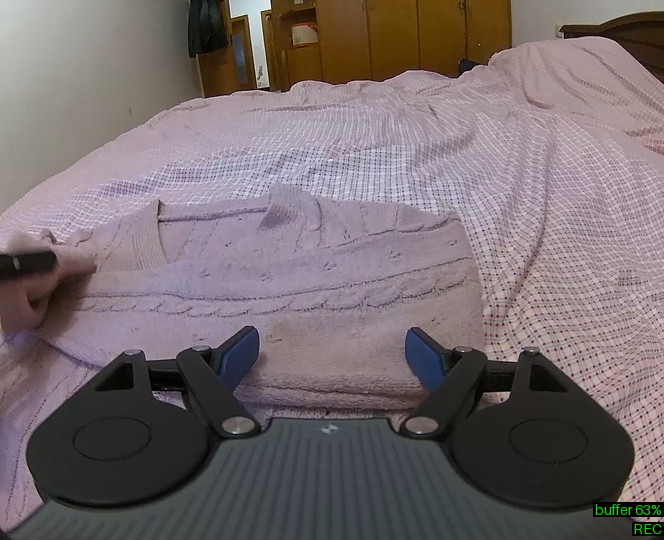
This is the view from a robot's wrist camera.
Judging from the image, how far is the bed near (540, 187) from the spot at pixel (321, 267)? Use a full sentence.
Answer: Measured point to point, the bed near (540, 187) and the spot at pixel (321, 267) are 281 millimetres apart.
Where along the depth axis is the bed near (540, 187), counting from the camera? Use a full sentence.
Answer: The bed near (540, 187) lies at roughly 301 millimetres from the camera.
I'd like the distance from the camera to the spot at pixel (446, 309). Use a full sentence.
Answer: The camera is separated from the spot at pixel (446, 309) by 186 millimetres.
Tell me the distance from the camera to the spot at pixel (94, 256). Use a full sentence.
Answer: The spot at pixel (94, 256) is at a depth of 276 millimetres.
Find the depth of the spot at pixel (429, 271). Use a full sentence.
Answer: From where the picture was taken, the spot at pixel (429, 271) is about 213 millimetres away.
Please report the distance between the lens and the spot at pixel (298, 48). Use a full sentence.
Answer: The scene depth at the spot at pixel (298, 48) is 2255 millimetres.
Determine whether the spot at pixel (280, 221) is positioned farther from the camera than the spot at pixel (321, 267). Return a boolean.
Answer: True
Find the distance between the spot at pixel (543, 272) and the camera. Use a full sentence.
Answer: From the lens, the spot at pixel (543, 272) is about 221 millimetres away.
